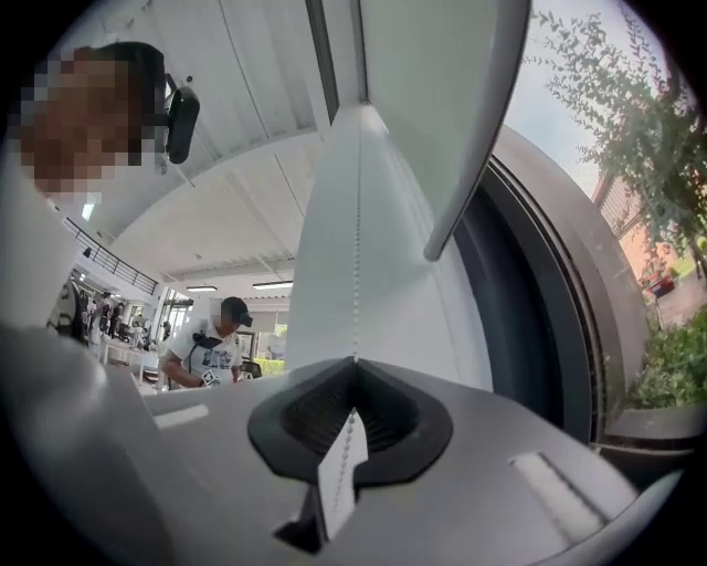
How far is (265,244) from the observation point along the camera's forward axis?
252.2 cm

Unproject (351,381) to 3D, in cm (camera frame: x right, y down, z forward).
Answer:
(-0.2, 6.4, 9.5)

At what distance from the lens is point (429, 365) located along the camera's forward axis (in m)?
0.146

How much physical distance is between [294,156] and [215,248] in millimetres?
2333

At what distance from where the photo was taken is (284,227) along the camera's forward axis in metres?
2.199

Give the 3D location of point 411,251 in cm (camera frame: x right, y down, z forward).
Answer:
(6.7, -3.4, 19.1)

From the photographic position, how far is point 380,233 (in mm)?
205

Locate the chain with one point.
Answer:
(357, 254)

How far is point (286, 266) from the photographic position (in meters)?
2.908

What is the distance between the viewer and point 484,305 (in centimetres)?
16.6

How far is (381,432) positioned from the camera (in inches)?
2.87

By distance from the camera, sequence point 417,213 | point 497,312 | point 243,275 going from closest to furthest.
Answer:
point 497,312
point 417,213
point 243,275

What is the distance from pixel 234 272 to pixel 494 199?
3.833m

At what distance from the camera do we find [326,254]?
0.216m

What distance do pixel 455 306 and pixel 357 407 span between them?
13.7 centimetres

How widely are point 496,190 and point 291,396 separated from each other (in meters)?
0.285

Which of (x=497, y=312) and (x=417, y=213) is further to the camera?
(x=417, y=213)

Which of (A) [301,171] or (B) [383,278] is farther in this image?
(A) [301,171]
